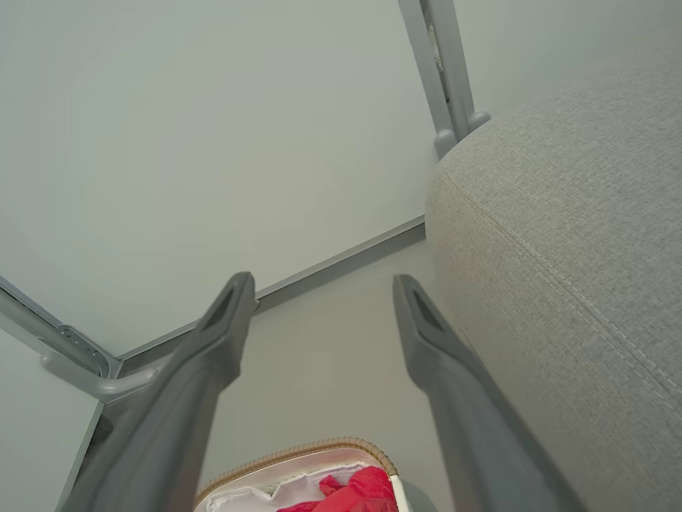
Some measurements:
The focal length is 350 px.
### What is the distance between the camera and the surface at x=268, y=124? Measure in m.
0.584 m.

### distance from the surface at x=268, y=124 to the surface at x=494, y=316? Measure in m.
0.467 m.

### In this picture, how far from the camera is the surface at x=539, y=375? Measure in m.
0.250 m.

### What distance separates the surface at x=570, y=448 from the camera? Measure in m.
0.234 m.

